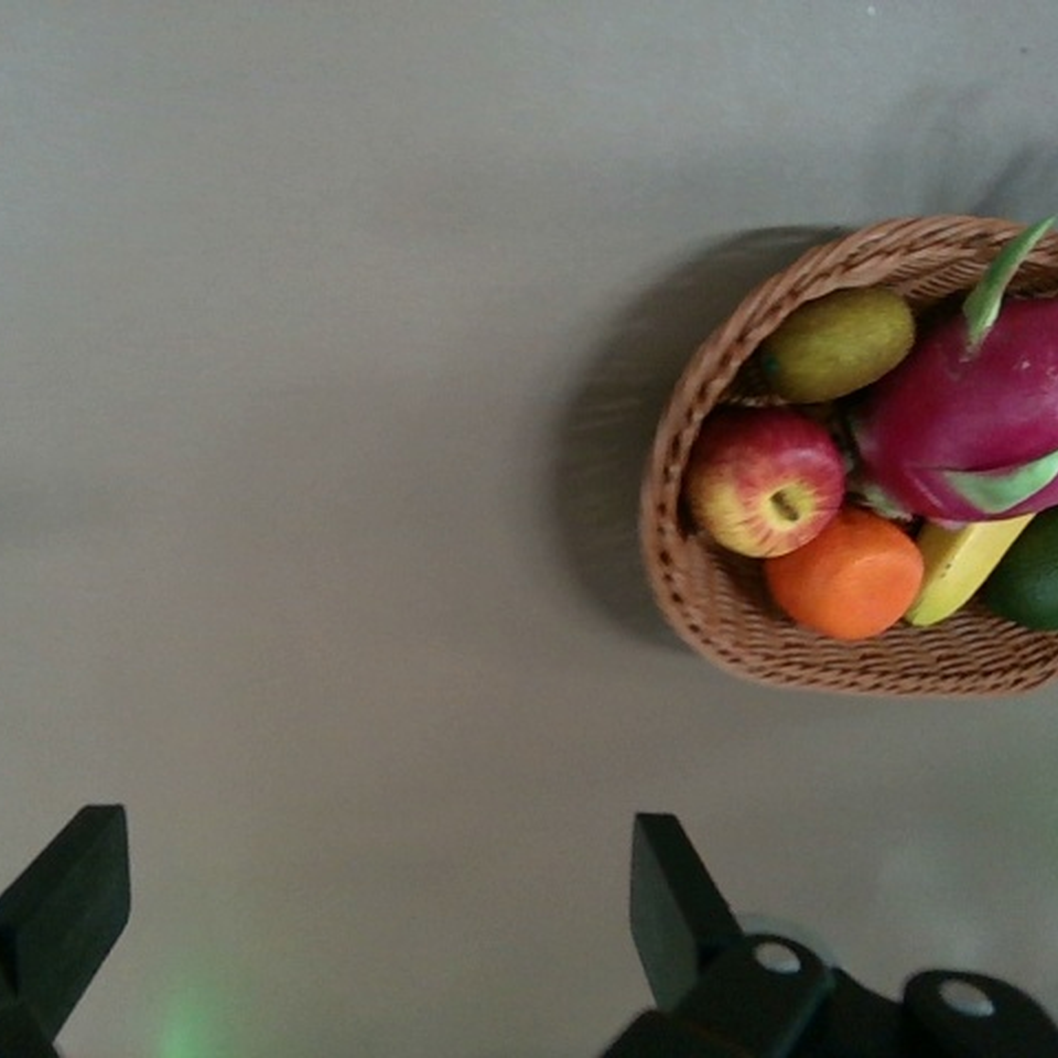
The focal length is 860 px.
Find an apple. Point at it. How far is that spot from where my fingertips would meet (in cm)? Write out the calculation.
Where the fingertips would meet: pixel (381, 861), depth: about 16.4 cm
Apple: pixel (763, 483), depth: about 39.3 cm
Forward = object depth - fingertip depth = 39.3 - 16.4 = 22.9 cm
Right of the fingertips: about 16.2 cm
Down from the fingertips: about -8.7 cm
Straight-line distance = sqrt(forward^2 + right^2 + down^2) = sqrt(22.9^2 + 16.2^2 + (-8.7)^2) = 29.4 cm
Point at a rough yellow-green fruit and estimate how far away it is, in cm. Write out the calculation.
Pixel: (847, 336)
Edge pixels: (816, 301), (860, 387)
Size in pixels = sqrt((860 - 816)^2 + (387 - 301)^2) = 97 px
True size: about 4.4 cm
Depth = focal length * true size / size in pixels = 860 * 4.4 / 97 = 39.0 cm
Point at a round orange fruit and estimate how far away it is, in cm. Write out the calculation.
Pixel: (847, 585)
Edge pixels: (791, 617), (908, 538)
Size in pixels = sqrt((908 - 791)^2 + (617 - 538)^2) = 141 px
True size: about 6.8 cm
Depth = focal length * true size / size in pixels = 860 * 6.8 / 141 = 41.5 cm
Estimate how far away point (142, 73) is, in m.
0.354
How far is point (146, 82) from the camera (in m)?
0.355
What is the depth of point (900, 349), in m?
0.385
